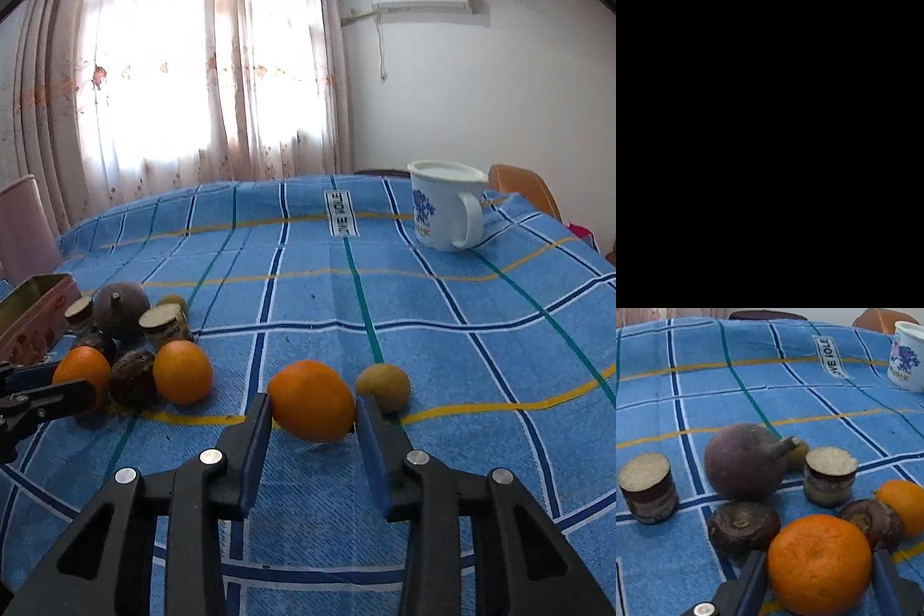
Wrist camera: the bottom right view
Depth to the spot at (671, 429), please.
about 9.1 inches

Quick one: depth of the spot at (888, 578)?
about 3.3 inches

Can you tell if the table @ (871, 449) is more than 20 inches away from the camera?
nope

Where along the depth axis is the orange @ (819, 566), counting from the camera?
about 3.9 inches

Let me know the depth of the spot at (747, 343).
about 14.6 inches

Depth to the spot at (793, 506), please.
about 6.9 inches

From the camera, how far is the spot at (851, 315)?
about 83.3 inches

